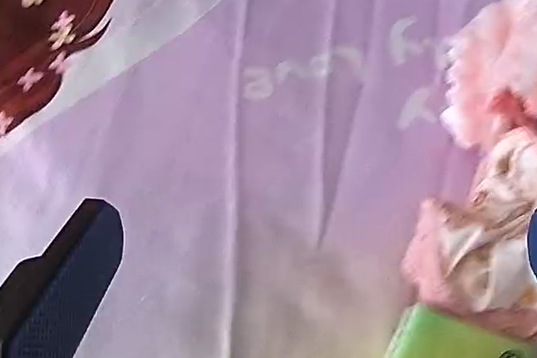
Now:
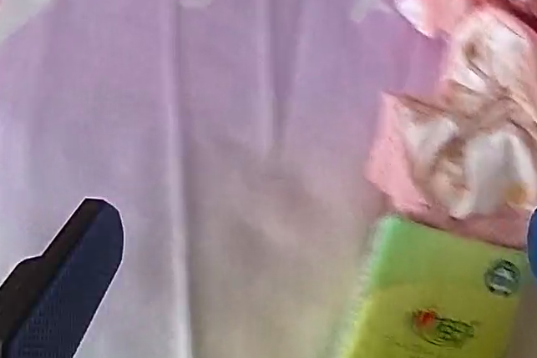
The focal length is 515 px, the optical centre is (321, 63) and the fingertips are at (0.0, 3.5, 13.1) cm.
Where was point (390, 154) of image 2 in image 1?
[424, 252]
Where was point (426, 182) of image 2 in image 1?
[453, 278]
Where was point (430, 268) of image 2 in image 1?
[448, 352]
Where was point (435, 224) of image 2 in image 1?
[457, 315]
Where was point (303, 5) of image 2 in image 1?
[356, 107]
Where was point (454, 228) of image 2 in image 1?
[473, 320]
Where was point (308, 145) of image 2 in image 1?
[351, 237]
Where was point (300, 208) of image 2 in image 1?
[339, 292]
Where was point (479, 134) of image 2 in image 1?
[503, 241]
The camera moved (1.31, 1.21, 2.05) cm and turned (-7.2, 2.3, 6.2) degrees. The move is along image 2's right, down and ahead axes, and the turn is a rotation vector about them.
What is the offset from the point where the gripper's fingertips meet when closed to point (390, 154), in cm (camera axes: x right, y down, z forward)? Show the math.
In image 1: (424, 252)
Lens distortion: too large to triangulate
Estimated depth ≈ 15.0 cm
Right of the camera = (x − centre x) × depth ÷ focal length = (390 − 321) × 15.0 ÷ 515 = 2.0 cm
Down from the camera = (y − centre y) × depth ÷ focal length = (154 − 63) × 15.0 ÷ 515 = 2.7 cm
From the fingertips = (right, down, depth) − fingertips = (2.0, 2.7, 15.0) − (0.0, 3.5, 13.1) = (2.0, -0.8, 1.9) cm
Between the fingers? no
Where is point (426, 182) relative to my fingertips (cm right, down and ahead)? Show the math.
In image 1: (453, 278)
Lens distortion: too large to triangulate
Estimated depth ≈ 14.3 cm
Right of the camera = (x − centre x) × depth ÷ focal length = (426 − 321) × 14.3 ÷ 515 = 2.9 cm
Down from the camera = (y − centre y) × depth ÷ focal length = (182 − 63) × 14.3 ÷ 515 = 3.3 cm
From the fingertips = (right, down, depth) − fingertips = (2.9, 3.3, 14.3) − (0.0, 3.5, 13.1) = (2.9, -0.2, 1.2) cm
Between the fingers? maybe
